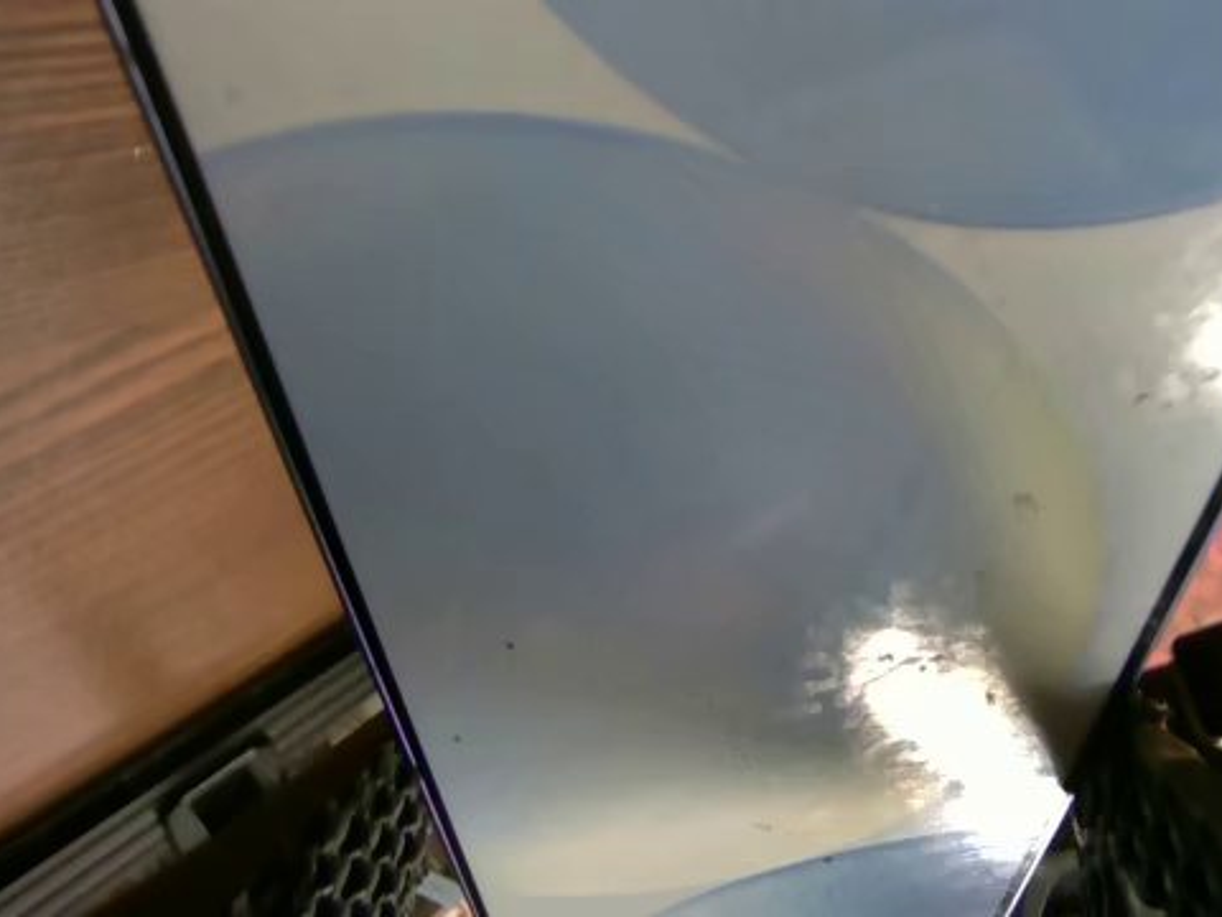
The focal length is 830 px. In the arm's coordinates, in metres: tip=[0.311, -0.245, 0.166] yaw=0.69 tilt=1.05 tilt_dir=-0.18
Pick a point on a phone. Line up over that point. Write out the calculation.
Phone: pixel (780, 314)
Where the gripper would land: (714, 752)
Gap right in the image ≈ 0.024 m
Gap up in the image ≈ 0.048 m
Image right, in the arm's axes = (cos(yaw), sin(yaw)) = (cos(0.69), sin(0.69)) = (0.771, 0.637)
Image up, in the arm's axes = (-sin(yaw), cos(yaw)) = (-0.637, 0.771)
Move = gap right · image right + gap up · image up = 0.024 · (0.771, 0.637) + 0.048 · (-0.637, 0.771) = (-0.012, 0.052) m
New position = tip + move = (0.311, -0.245) + (-0.012, 0.052) = (0.299, -0.193) m
Distance to move = √((-0.012)² + 0.052²) = 0.053 m
Lined up already (within 0.02 m)? 0.053 ≥ 0.02, so no
